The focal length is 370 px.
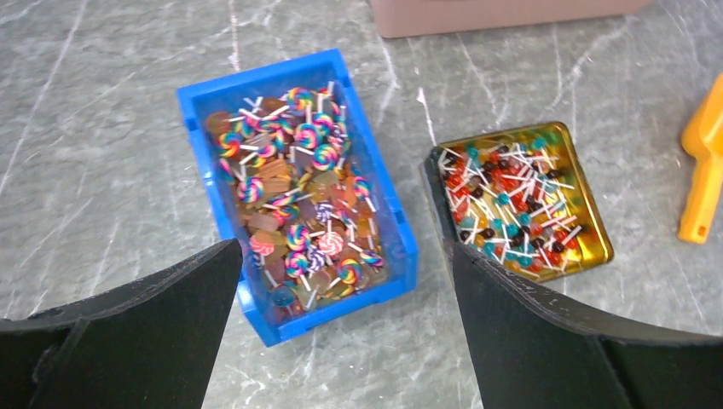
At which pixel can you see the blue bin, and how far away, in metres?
[294,213], 0.380 metres

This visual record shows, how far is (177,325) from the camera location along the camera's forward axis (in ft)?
0.325

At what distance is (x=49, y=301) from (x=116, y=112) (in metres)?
0.214

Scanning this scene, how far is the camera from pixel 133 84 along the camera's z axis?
431mm

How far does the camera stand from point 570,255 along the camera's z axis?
43.4 cm

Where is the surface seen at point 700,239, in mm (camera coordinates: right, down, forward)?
(423, 40, 453)

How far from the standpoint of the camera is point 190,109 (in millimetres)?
317

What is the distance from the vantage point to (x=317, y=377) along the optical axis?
1.268ft

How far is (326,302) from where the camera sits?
1.212ft

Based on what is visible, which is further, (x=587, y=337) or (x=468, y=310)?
(x=468, y=310)

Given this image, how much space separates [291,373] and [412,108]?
1.118 feet

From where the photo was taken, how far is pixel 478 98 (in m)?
0.483

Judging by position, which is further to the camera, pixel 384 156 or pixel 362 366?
pixel 384 156

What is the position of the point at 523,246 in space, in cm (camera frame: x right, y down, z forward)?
(19.2, 4.7, 43.2)

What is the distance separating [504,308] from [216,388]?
368mm

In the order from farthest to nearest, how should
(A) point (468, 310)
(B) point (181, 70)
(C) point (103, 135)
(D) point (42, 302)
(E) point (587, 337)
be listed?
(B) point (181, 70)
(C) point (103, 135)
(D) point (42, 302)
(A) point (468, 310)
(E) point (587, 337)

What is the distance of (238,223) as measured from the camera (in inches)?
13.59

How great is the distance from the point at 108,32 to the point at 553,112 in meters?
0.575
